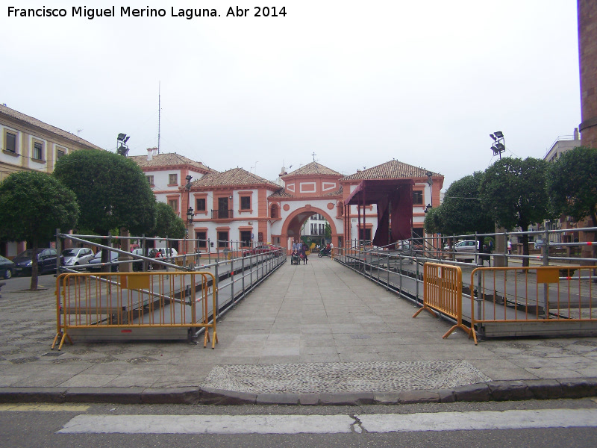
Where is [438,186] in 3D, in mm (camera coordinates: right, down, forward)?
(13851, -3731, 43000)

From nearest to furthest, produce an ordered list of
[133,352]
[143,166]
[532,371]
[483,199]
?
[532,371]
[133,352]
[483,199]
[143,166]

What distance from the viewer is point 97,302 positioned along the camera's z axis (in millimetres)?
6527

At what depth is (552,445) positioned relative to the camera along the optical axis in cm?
328

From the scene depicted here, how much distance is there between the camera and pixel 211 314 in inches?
291

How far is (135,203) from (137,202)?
0.11m

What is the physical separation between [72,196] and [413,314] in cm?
1329

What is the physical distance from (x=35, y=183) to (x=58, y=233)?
10.3m

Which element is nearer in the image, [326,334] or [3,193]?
[326,334]

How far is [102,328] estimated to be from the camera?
20.1 feet

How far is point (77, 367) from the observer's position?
513cm

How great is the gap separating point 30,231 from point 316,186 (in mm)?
33813

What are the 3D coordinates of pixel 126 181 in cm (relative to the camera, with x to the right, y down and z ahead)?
(-783, -192, 1977)

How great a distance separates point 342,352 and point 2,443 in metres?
3.64

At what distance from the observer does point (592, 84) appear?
17.5 m

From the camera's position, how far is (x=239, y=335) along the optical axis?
21.8 feet

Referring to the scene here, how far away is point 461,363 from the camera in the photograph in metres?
5.04

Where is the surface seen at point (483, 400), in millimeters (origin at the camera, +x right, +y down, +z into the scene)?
(1806, 1719, 4230)

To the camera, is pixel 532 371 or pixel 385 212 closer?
pixel 532 371

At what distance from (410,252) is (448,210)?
11313mm

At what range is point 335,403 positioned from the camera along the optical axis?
412 cm

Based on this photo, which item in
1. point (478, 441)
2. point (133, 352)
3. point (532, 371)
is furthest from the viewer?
point (133, 352)

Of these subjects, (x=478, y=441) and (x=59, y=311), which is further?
(x=59, y=311)
